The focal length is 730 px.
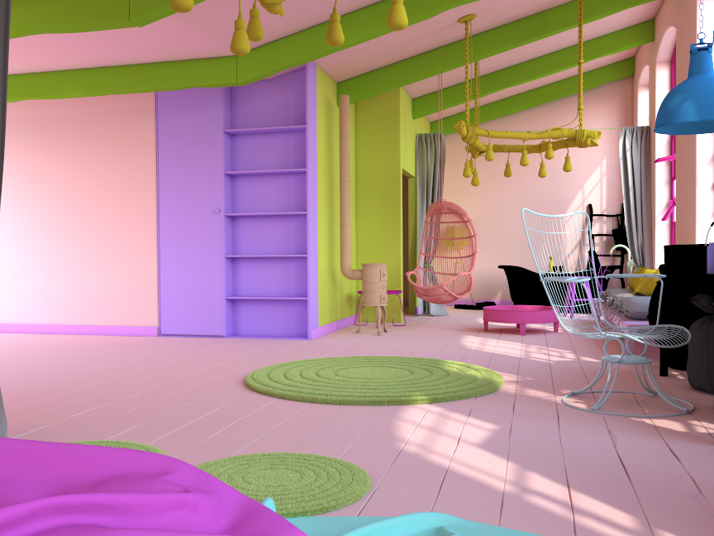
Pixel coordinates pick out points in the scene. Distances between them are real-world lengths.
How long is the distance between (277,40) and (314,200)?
1.81 meters

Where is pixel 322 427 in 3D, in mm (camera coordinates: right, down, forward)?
(-188, 867, 3988)

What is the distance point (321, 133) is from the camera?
845 centimetres

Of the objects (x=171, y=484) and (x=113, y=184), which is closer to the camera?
(x=171, y=484)

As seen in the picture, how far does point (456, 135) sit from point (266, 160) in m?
5.56

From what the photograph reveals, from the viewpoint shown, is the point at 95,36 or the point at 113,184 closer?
the point at 95,36

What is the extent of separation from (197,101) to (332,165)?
70.0 inches

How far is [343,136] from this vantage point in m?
8.65

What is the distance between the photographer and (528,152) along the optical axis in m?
8.98

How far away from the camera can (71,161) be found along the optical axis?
341 inches

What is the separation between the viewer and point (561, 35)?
32.1 ft

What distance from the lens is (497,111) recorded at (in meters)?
12.7

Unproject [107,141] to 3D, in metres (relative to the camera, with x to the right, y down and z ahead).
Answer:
(-2.94, -1.49, 8.54)

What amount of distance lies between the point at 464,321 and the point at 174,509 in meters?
8.69

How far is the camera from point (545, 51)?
1036cm

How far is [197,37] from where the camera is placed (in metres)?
6.67

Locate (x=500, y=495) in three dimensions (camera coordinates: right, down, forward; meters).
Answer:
(0.56, 0.89, 2.88)

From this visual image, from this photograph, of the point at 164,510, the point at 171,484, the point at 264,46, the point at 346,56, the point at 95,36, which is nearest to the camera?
the point at 164,510

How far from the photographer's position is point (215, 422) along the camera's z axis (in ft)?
13.5

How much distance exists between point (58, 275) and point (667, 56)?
332 inches

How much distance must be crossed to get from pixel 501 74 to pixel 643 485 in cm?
854

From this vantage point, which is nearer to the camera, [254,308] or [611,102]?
[254,308]

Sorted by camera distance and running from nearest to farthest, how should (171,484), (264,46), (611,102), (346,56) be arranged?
(171,484) → (264,46) → (346,56) → (611,102)
